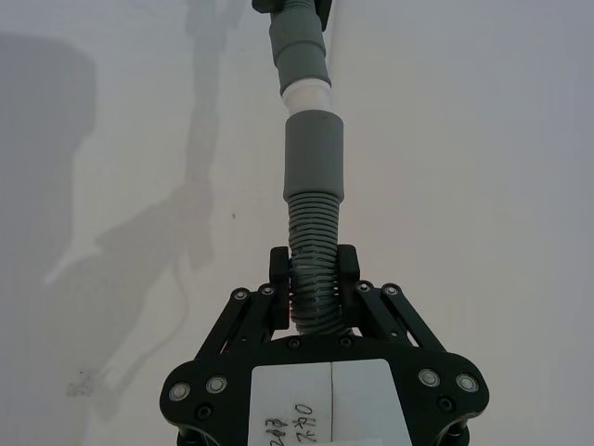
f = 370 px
- the point at (189, 14) or the point at (385, 292) nearer to camera
- The point at (385, 292).
- What is the true 3D distance from the point at (510, 197) to the point at (368, 412)?
- About 41.0 cm.
- Please tell me whether the point at (510, 197) or the point at (337, 251) is farther from the camera.
- The point at (510, 197).
- The point at (326, 165) is it farther from camera than the point at (381, 251)?
- Nope.
